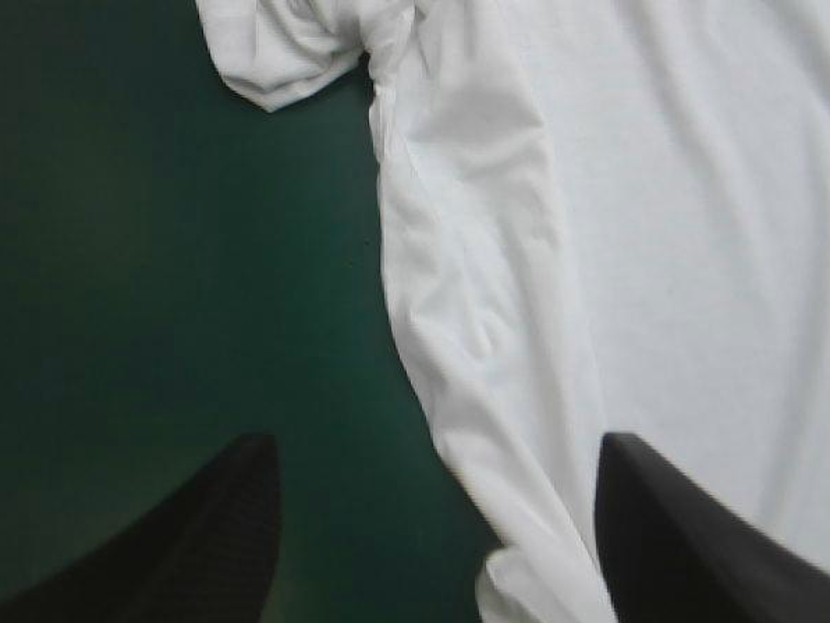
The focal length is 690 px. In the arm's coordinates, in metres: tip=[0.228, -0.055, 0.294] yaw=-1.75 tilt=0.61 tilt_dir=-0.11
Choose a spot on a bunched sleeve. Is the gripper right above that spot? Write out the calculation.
Bunched sleeve: at (287, 55)
Where the gripper would land: (464, 473)
Gap right in the picture ≈ -0.091 m
Gap up in the picture ≈ 0.232 m
Picture right, in the arm's axes = (cos(yaw), sin(yaw)) = (cos(-1.75), sin(-1.75)) = (-0.178, -0.984)
Picture up, in the arm's axes = (-sin(yaw), cos(yaw)) = (0.984, -0.178)
Move = gap right × picture right + gap up × picture up = -0.091 × (-0.178, -0.984) + 0.232 × (0.984, -0.178) = (0.244, 0.048) m
Goal = tip + move = (0.228, -0.055) + (0.244, 0.048) = (0.472, -0.007) m
Length of the move = √(0.244² + 0.048²) = 0.249 m
Lined up (within 0.02 m)? 0.249 ≥ 0.02, so no
